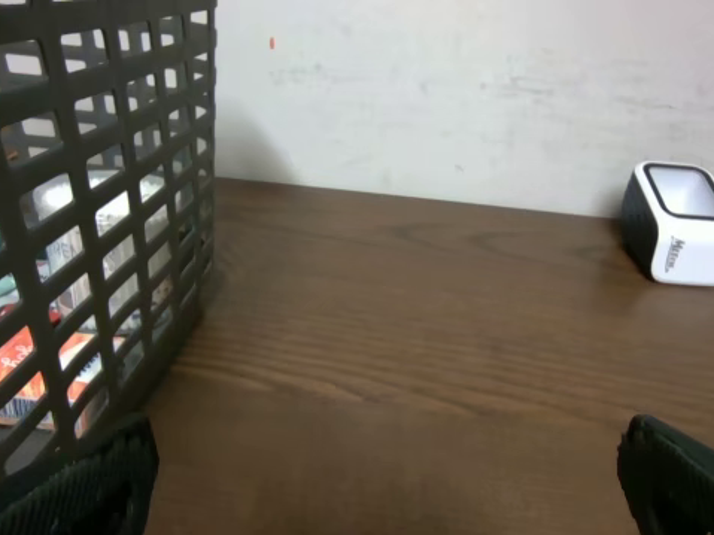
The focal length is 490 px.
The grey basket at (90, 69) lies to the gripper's left.
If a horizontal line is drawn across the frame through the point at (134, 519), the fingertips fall above it.
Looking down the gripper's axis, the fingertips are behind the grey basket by 0.128 m.
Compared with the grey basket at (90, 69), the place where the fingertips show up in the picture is lower.
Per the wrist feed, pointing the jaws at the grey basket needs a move up.
